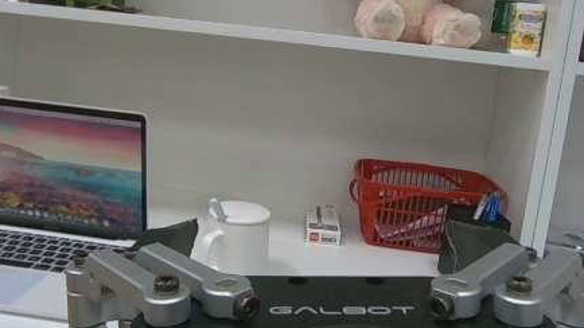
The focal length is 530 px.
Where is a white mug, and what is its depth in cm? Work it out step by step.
Position in the image: (233, 243)
Endpoints: (206, 233), (267, 241)
Apparent size = √((267 − 206)² + (241 − 233)²) = 62 px
Real size ≈ 8.3 cm
Depth = focal length × real size / apparent size = 530 × 8.3 / 62 = 71.0 cm
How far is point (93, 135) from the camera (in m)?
0.73
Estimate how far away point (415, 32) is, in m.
0.86
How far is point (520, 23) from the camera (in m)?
0.80
